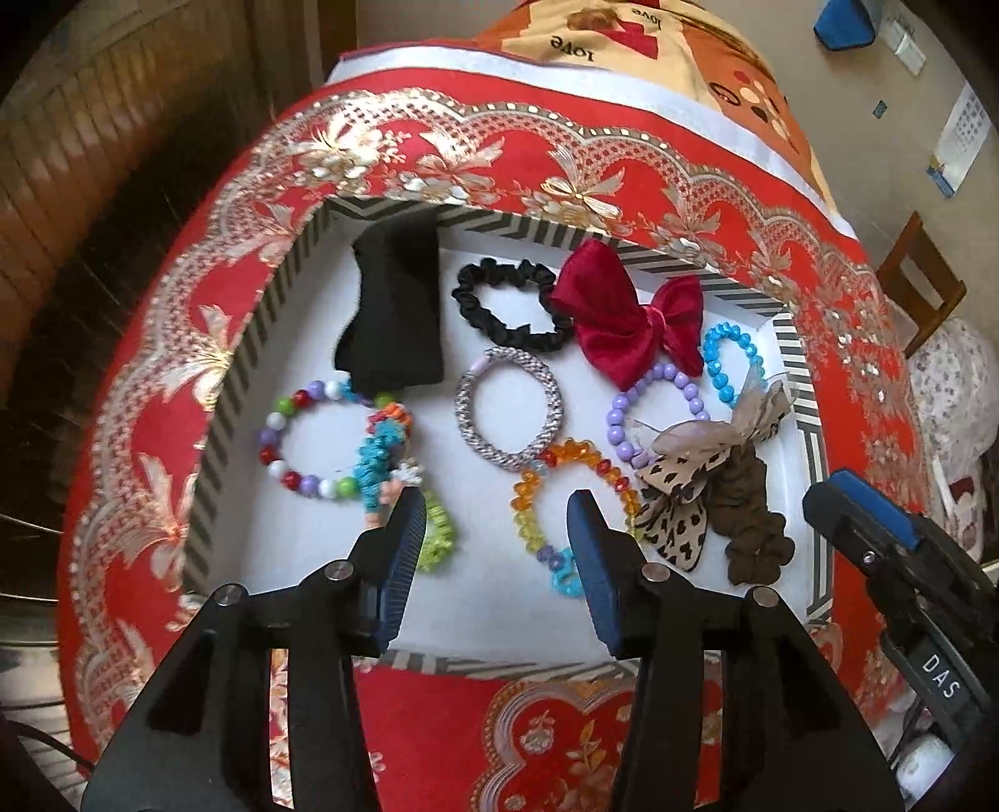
Q: Edge to edge, how wide is the black scrunchie (metres)? Tell me briefly.
A: My estimate is 0.064 m.
Q: Tell me which of the red velvet bow and the red floral cloth at pixel (438,136) is more distant from the lens. Tell me briefly.
A: The red floral cloth is further away.
Q: If I drew a straight line from the red velvet bow at pixel (622,333) to the black scrunchie at pixel (497,275), how long would it be (metres)? Tell me briefly.
A: Around 0.079 m.
Q: How much distance lies between the red floral cloth at pixel (438,136) and the shallow white tray at pixel (487,604), point to point (metres)? Tell me briefly.
A: The distance is about 0.338 m.
